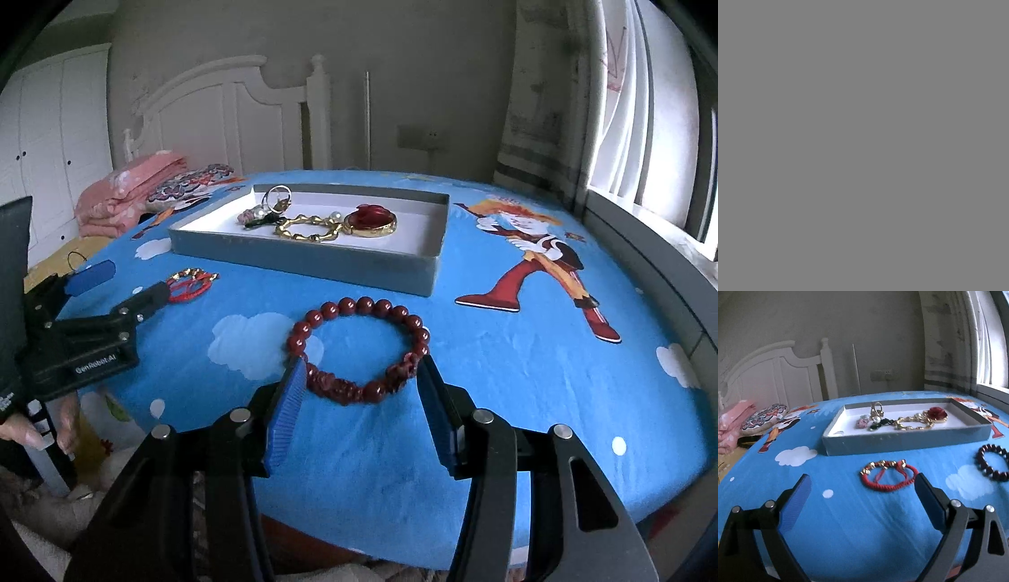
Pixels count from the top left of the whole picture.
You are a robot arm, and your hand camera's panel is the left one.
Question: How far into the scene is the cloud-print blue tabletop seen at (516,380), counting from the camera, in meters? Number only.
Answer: 0.135

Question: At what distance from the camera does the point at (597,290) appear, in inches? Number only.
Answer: 8.0

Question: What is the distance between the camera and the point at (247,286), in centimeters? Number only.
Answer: 21.6

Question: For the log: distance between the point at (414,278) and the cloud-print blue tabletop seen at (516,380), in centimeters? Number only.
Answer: 9.8

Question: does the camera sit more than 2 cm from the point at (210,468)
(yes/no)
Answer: Yes

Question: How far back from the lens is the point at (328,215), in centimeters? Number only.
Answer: 33.2

